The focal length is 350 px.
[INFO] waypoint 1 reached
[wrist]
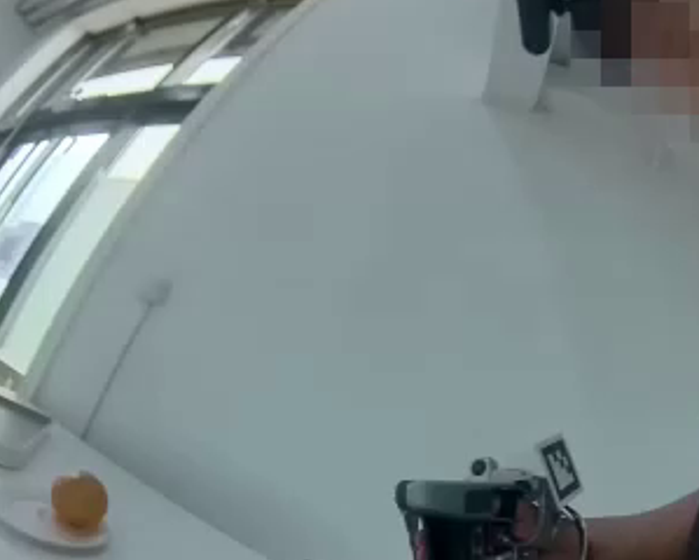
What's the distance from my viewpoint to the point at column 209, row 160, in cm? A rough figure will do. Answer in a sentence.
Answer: The z-distance from the camera to the point at column 209, row 160 is 133 cm.
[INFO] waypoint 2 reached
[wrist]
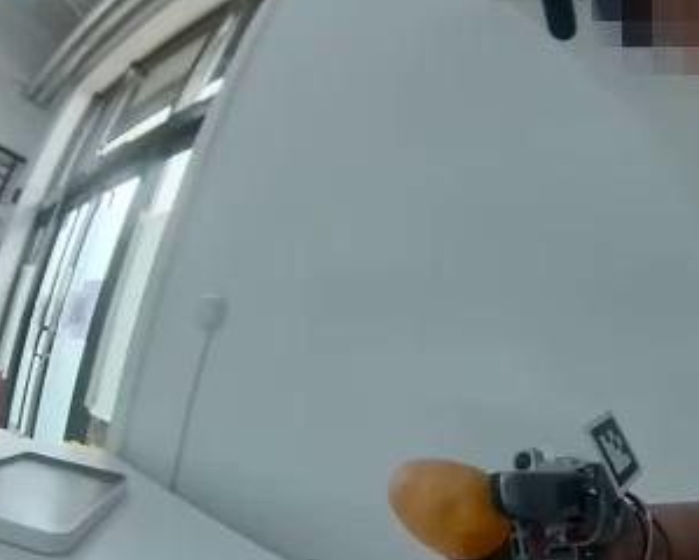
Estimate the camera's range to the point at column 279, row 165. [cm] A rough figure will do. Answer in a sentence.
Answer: Looking through the camera, the point at column 279, row 165 is about 111 cm away.
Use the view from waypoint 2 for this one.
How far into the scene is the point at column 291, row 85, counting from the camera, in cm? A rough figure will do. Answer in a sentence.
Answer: The distance from the camera to the point at column 291, row 85 is 130 cm.
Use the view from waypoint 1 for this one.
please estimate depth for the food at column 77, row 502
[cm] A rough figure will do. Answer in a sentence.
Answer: From where the picture was taken, the food at column 77, row 502 is about 27 cm away.
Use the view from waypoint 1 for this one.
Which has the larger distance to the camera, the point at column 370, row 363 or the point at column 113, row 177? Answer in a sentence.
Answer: In terms of distance to the camera, between the point at column 370, row 363 and the point at column 113, row 177 the larger belongs to the point at column 113, row 177.
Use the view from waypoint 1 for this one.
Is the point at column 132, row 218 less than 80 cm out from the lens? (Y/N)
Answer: N
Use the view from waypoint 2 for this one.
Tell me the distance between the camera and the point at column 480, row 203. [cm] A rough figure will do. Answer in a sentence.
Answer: The point at column 480, row 203 has a depth from the camera of 78 cm.
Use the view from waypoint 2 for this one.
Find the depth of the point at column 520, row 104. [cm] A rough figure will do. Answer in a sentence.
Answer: Looking through the camera, the point at column 520, row 104 is about 86 cm away.
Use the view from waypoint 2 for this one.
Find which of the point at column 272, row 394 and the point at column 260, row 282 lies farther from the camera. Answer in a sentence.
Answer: Of the two, the point at column 272, row 394 and the point at column 260, row 282, the farther is the point at column 260, row 282.
